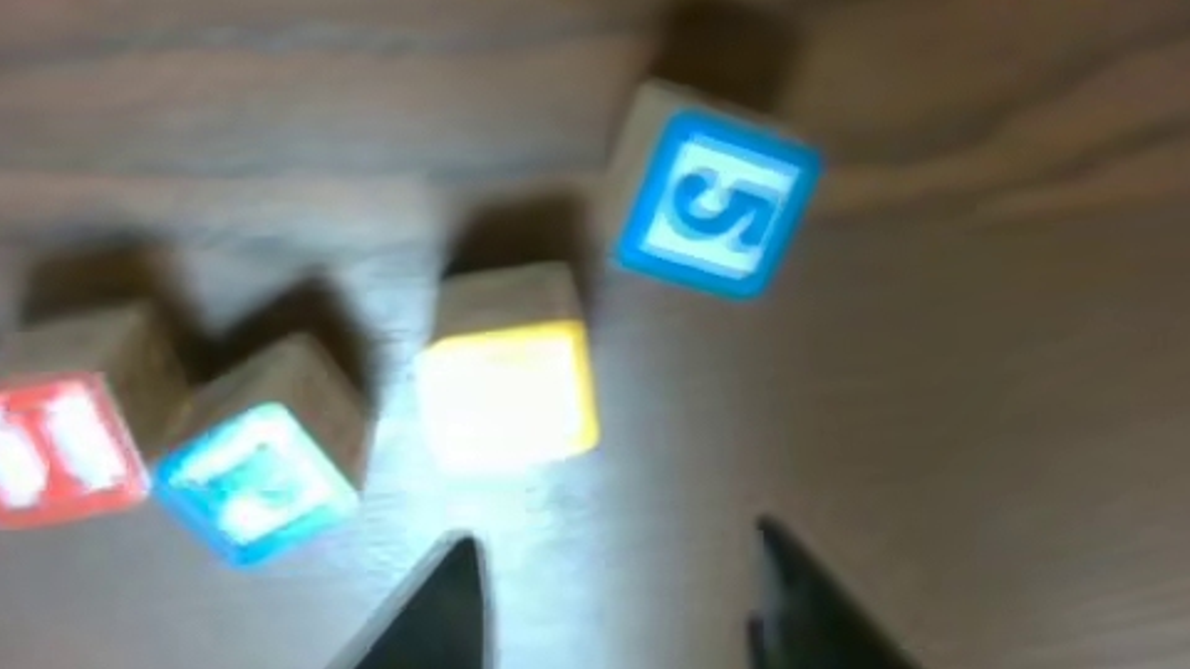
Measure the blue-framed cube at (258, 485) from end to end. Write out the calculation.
Actual span ≈ 3.1 cm
Edges: (190, 524), (323, 449)
Span in pixels = sqrt((323 - 190)^2 + (524 - 449)^2) = 153 px
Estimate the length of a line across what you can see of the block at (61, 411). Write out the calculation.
Actual span ≈ 4.1 cm
Edges: (39, 328), (91, 517)
Span in pixels = sqrt((91 - 39)^2 + (517 - 328)^2) = 196 px
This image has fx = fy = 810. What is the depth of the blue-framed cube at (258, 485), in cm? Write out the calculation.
Distance = focal length * actual span / span in pixels = 810 * 3.1 / 153 = 16.4 cm
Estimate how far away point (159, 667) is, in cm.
21.5
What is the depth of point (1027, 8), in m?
0.169
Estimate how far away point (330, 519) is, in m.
0.165
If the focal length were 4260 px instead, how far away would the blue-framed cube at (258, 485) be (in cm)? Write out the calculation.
Distance = focal length * actual span / span in pixels = 4260 * 3.1 / 153 = 86.3 cm
